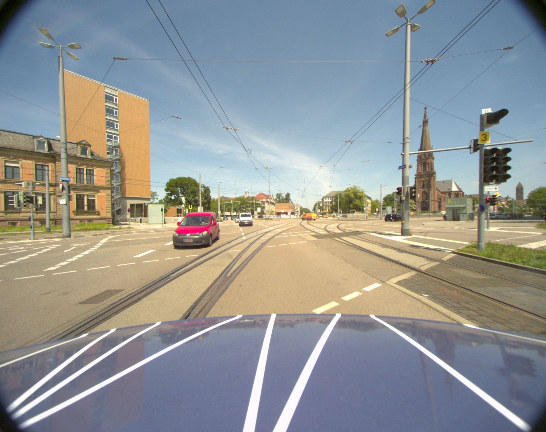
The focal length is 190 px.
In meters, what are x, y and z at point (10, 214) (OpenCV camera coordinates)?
(-35.48, -0.46, 25.77)

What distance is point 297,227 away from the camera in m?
24.0

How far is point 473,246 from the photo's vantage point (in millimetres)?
7960

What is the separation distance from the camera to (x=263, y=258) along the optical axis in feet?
24.8

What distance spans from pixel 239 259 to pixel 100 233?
21.5m

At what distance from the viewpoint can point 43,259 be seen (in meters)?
8.17

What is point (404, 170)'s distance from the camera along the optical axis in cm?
1211

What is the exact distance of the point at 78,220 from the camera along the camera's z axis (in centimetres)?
2964

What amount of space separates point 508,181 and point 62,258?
55.0 feet

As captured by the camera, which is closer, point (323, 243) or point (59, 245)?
point (323, 243)

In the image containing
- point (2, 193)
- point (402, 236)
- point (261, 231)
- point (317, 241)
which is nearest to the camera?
point (317, 241)

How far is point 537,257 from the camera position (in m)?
6.16

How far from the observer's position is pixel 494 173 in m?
5.92

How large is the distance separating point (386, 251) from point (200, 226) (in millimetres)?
10170

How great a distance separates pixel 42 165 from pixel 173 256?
36.4 meters

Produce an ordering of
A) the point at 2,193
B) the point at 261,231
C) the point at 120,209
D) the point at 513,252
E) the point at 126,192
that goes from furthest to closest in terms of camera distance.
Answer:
the point at 120,209
the point at 126,192
the point at 2,193
the point at 261,231
the point at 513,252

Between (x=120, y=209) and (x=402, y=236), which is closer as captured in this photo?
(x=402, y=236)

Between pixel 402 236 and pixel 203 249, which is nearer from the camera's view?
pixel 203 249

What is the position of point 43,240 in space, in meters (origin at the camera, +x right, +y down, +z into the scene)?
(-17.94, 1.73, 14.89)

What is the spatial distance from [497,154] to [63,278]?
526 inches

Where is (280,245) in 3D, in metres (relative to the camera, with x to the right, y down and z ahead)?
(0.35, 1.50, 10.47)

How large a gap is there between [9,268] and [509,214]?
86.2 metres

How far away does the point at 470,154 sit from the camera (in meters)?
12.2
